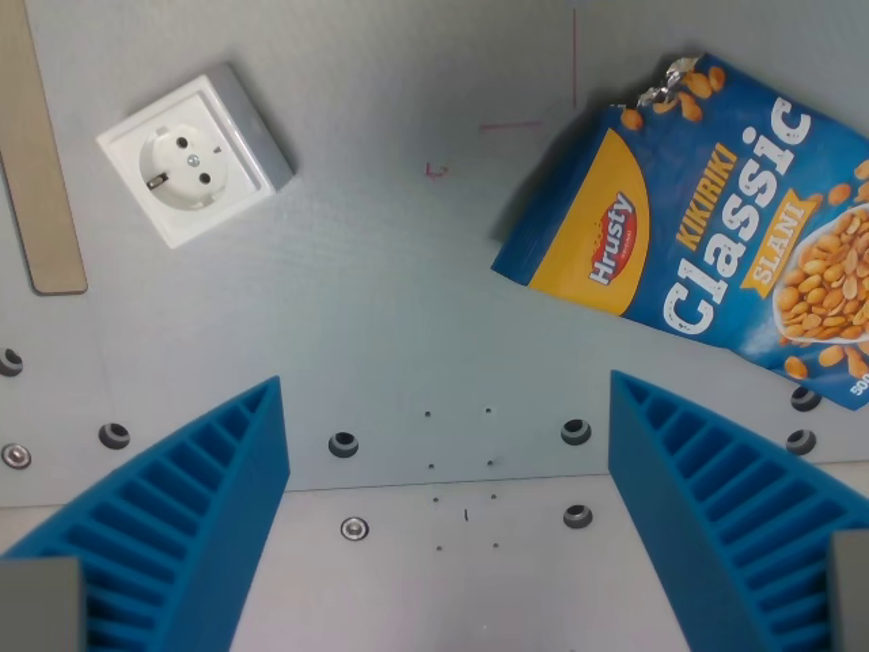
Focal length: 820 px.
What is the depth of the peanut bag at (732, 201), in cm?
51.0
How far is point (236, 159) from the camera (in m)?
0.471
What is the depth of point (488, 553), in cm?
70.1
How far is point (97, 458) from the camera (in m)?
0.655
